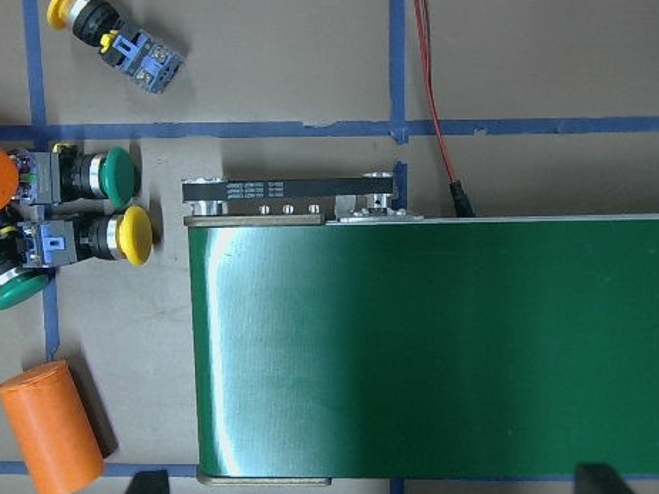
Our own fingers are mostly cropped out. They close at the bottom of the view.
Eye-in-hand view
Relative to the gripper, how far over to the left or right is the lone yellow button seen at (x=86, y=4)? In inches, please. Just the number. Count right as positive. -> -6.0
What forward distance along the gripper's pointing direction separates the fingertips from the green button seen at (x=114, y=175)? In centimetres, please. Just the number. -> 26.4
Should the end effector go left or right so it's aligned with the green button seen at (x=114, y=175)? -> left
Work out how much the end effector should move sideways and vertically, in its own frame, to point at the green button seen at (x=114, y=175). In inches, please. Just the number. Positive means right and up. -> -5.5, 2.8
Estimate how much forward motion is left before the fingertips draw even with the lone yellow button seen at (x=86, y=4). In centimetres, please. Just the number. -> 25.9
